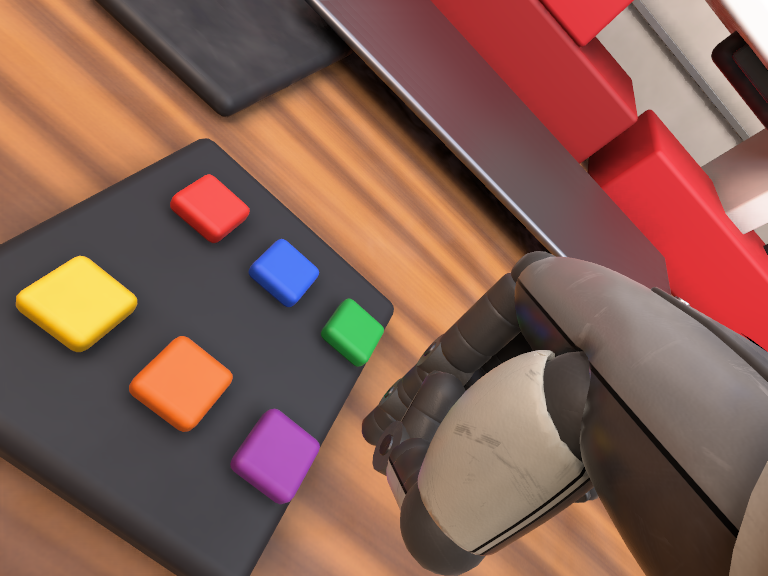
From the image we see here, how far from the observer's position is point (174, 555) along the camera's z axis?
0.529 feet

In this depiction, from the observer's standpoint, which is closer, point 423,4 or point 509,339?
point 509,339

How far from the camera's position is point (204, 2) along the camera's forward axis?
33.1 centimetres

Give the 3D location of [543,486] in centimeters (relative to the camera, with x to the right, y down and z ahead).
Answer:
(2.6, 3.2, 7.1)

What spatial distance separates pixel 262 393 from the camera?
8.15 inches

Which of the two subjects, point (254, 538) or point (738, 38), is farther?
point (738, 38)

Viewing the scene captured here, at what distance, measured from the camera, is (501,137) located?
49.2 centimetres

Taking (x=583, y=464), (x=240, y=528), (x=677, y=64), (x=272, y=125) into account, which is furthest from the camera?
(x=677, y=64)

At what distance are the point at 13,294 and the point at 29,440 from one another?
0.055m

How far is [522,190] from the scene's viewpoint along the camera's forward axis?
45.7 centimetres

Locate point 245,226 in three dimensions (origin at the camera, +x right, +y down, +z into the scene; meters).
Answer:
(-0.077, -0.034, 0.247)

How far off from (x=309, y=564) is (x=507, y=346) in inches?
6.03

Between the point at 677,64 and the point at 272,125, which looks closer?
the point at 272,125

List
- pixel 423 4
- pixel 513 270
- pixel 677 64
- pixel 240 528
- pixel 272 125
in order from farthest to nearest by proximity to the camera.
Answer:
1. pixel 677 64
2. pixel 423 4
3. pixel 272 125
4. pixel 240 528
5. pixel 513 270

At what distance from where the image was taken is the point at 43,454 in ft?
0.497

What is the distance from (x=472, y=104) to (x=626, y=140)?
0.385m

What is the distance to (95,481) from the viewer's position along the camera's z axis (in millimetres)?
156

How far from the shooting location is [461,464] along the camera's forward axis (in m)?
0.078

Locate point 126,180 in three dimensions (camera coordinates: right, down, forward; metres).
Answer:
(-0.127, -0.053, 0.219)

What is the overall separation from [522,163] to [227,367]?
40.7 centimetres

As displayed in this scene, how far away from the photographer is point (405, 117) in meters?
0.473

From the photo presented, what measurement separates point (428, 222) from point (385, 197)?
4.8 cm

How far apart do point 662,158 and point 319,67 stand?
1.624 ft
